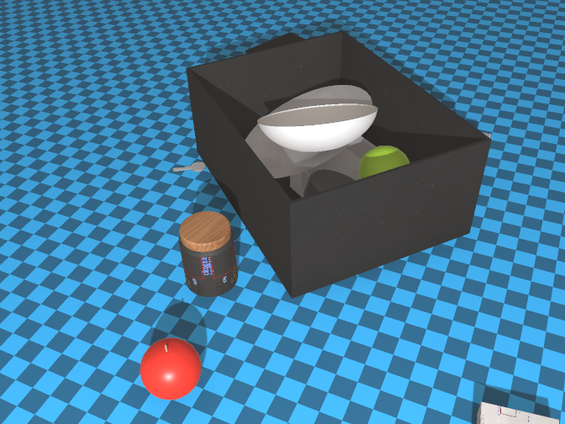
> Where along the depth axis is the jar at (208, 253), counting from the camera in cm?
The z-distance from the camera to the jar at (208, 253) is 79.3 centimetres.
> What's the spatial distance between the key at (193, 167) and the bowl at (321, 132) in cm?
The straight-line distance between the key at (193, 167) and the bowl at (321, 132) is 33.2 centimetres.
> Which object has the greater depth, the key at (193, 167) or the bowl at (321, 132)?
Comparing the key at (193, 167) with the bowl at (321, 132), the object at greater depth is the key.
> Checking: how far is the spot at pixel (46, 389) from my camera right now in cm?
The camera sees the spot at pixel (46, 389) at a depth of 74.0 centimetres.
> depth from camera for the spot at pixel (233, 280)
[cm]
The depth of the spot at pixel (233, 280) is 84.9 centimetres.
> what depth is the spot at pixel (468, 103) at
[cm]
The spot at pixel (468, 103) has a depth from the camera of 122.8 centimetres.
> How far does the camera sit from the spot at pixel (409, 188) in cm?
The spot at pixel (409, 188) lies at roughly 81.5 centimetres from the camera.
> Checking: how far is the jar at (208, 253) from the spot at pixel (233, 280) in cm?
Between the jar at (208, 253) and the spot at pixel (233, 280), the distance is 7.5 centimetres.
